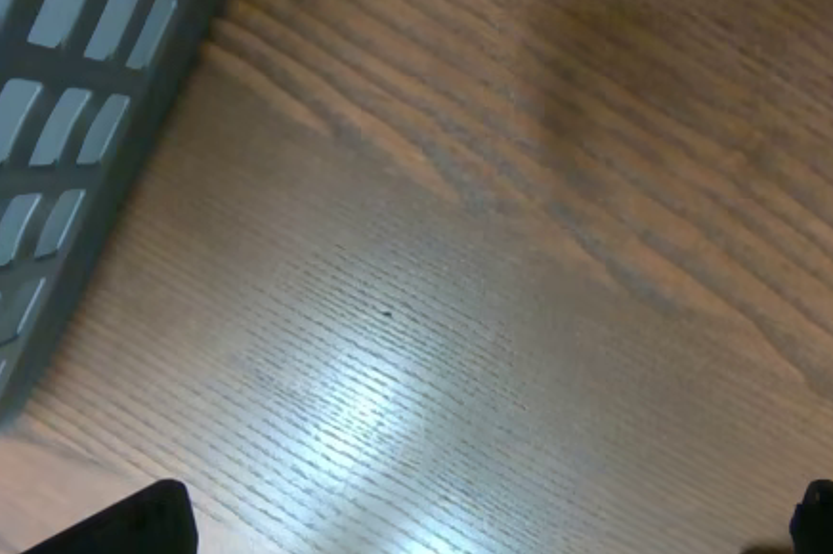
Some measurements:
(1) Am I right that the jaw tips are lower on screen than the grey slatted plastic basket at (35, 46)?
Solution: Yes
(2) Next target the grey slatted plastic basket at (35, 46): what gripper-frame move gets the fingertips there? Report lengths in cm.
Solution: Left: 11.2 centimeters, then up: 6.2 centimeters, then forward: 9.4 centimeters
